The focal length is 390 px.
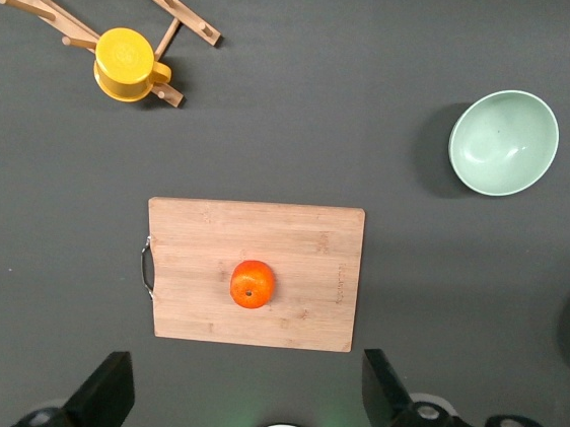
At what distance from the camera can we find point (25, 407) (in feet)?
2.327

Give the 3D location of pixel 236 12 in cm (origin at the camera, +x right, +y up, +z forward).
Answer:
(-6.7, 27.9, 55.2)

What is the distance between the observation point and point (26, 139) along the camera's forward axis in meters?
0.603

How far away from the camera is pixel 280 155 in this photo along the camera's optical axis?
590mm

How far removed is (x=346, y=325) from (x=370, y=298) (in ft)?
0.190

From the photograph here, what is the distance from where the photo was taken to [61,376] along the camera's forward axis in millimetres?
691

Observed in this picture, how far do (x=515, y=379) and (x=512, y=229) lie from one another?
0.259 meters

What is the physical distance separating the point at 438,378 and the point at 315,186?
0.387m

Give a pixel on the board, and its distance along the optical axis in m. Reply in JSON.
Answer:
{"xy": [254, 327], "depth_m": 0.638}

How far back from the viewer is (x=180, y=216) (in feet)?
1.985

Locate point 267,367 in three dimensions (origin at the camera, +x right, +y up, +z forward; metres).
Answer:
(-0.031, -0.265, 0.665)

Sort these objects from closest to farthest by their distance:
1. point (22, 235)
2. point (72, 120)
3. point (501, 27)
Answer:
point (501, 27)
point (72, 120)
point (22, 235)

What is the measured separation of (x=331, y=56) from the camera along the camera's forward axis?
55.8 cm

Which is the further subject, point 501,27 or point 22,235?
point 22,235

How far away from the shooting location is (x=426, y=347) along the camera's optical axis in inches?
25.30

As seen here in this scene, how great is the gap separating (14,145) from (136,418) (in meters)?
0.518

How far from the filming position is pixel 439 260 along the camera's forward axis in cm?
61.1

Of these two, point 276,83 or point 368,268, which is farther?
point 368,268
